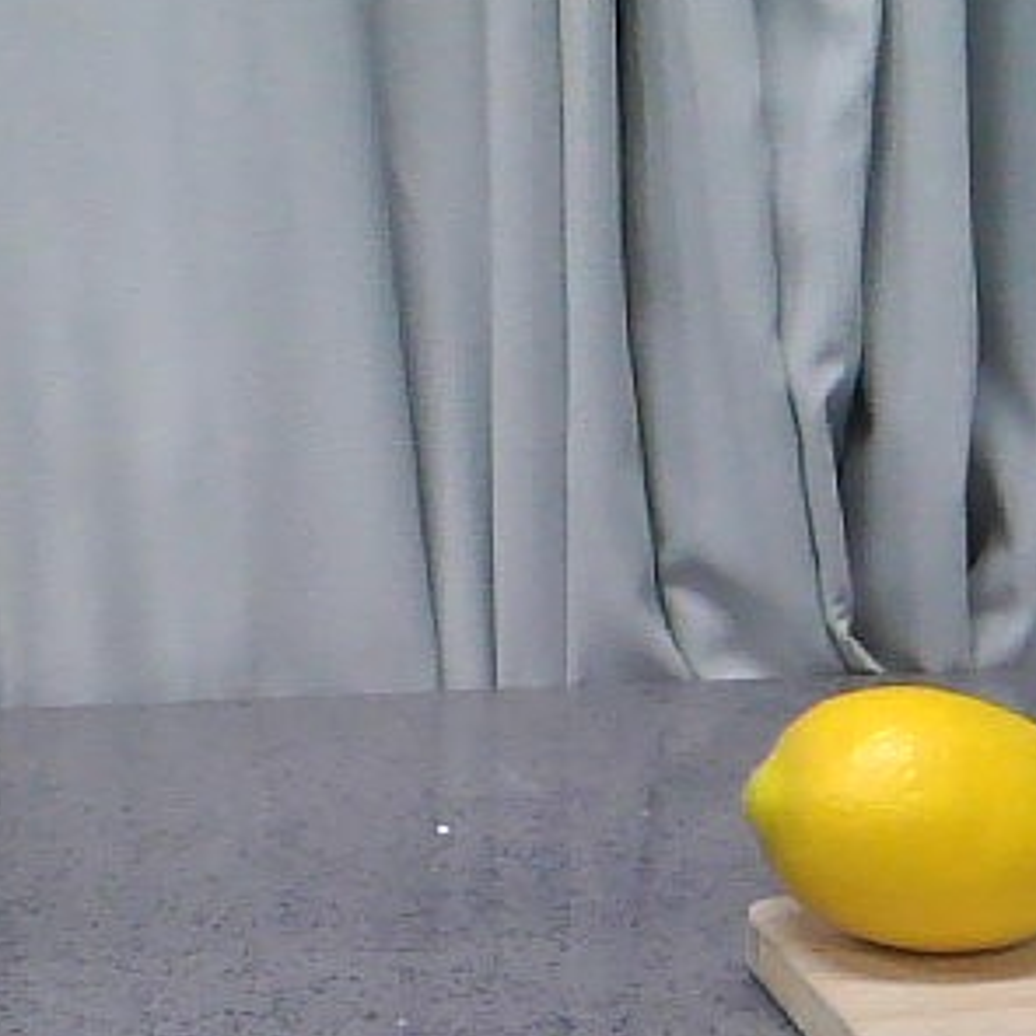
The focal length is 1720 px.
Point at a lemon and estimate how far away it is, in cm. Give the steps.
Position in the image: (922, 813)
Endpoints: (882, 944), (972, 698)
Span in pixels = √((972 - 882)² + (944 - 698)²) = 262 px
Physical span ≈ 6.3 cm
Depth = focal length · physical span / span in pixels = 1720 · 6.3 / 262 = 41.4 cm
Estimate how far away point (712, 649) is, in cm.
81.3
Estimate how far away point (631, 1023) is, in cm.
43.7
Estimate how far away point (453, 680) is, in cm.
80.1
